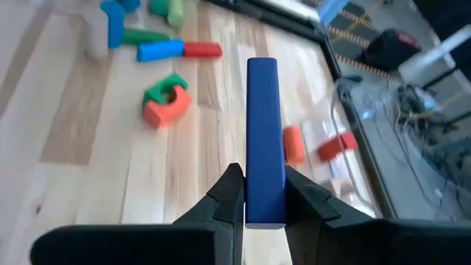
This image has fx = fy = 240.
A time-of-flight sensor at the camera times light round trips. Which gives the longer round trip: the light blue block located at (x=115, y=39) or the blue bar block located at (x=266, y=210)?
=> the light blue block
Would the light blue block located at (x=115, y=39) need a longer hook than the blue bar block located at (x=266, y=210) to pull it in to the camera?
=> yes
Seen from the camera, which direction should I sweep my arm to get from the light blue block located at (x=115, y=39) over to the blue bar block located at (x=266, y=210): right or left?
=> right
